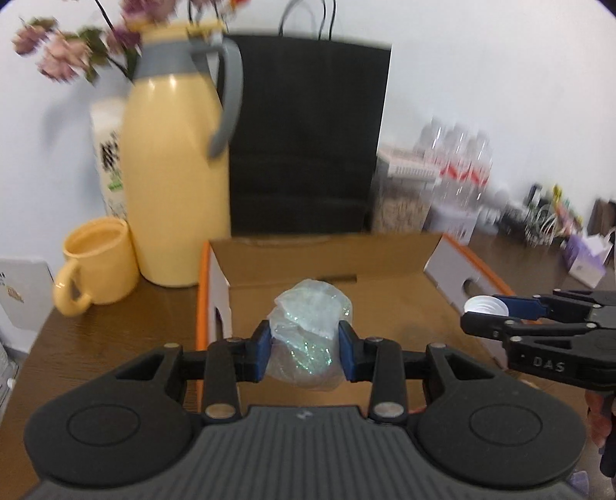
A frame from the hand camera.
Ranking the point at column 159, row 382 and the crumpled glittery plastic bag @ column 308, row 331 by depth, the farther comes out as the crumpled glittery plastic bag @ column 308, row 331.
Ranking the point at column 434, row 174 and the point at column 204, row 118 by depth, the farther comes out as the point at column 434, row 174.
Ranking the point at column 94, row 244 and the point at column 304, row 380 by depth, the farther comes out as the point at column 94, row 244.
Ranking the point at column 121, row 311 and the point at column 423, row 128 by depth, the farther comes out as the point at column 423, row 128.
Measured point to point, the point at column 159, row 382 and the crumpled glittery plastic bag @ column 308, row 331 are 8 cm apart.
